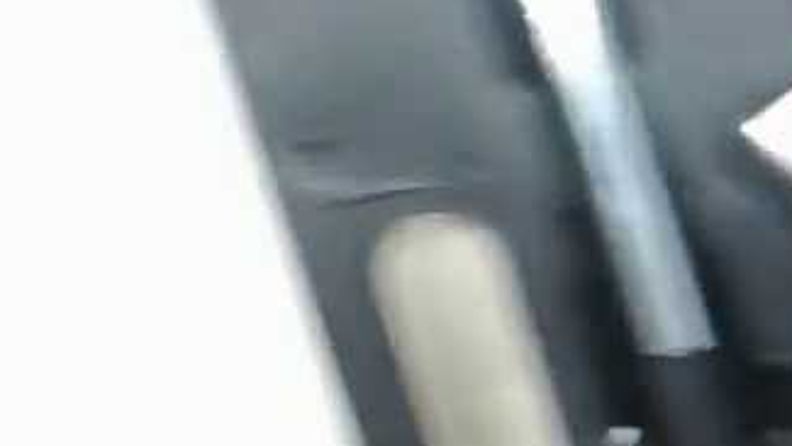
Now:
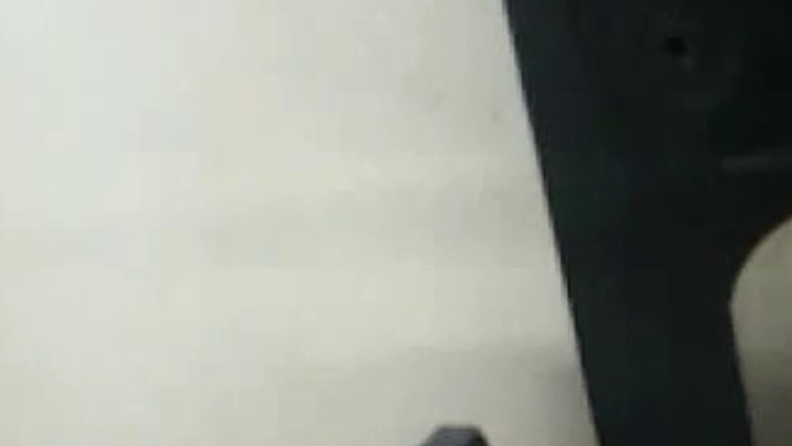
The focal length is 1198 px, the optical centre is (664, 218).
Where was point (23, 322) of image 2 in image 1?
[40, 333]
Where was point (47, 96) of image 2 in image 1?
[54, 205]
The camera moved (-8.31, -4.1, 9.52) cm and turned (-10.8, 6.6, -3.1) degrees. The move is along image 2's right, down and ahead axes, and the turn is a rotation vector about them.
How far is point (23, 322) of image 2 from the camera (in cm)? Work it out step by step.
In image 1: (40, 333)
Lens distortion: small
Without the rotation = (40, 333) rotated by (10.8, -6.6, 3.1) degrees = (-149, 66)
Parallax in y = 66 − 322 = -256 px
Pixels from centre = 66 − 218 = -152 px
Depth = (focal length × move down − pixels from centre × move ahead) ÷ parallax = (1198 × (-4.1) − (-152) × 9.52) ÷ (-256) = (-4911.8 − (-1447.04)) ÷ (-256) = -3464.76 ÷ (-256) = 13.5 cm
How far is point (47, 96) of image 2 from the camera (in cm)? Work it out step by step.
In image 1: (54, 205)
Lens distortion: small
Without the rotation = (54, 205) rotated by (10.8, -6.6, 3.1) degrees = (-141, -74)
Parallax in x = -141 − 47 = -188 px
Pixels from centre = -141 − 664 = -805 px
Depth = (focal length × move right − pixels from centre × move ahead) ÷ parallax = (1198 × (-8.31) − (-805) × 9.52) ÷ (-188) = (-9955.38 − (-7663.6)) ÷ (-188) = -2291.78 ÷ (-188) = 12.2 cm
